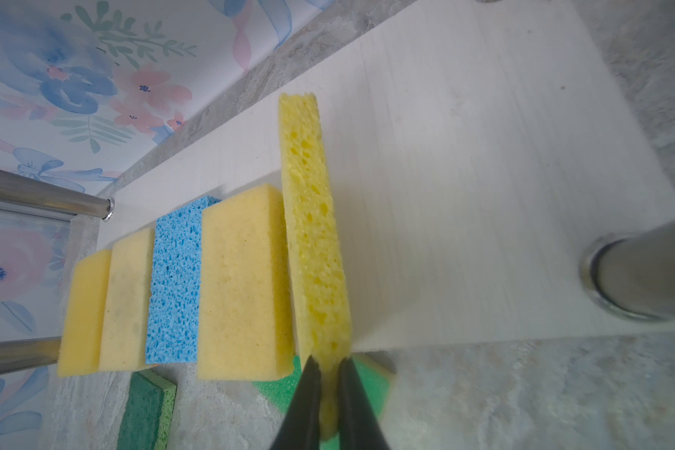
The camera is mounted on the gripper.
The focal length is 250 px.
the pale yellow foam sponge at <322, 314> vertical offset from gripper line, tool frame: 0.9 inches up.
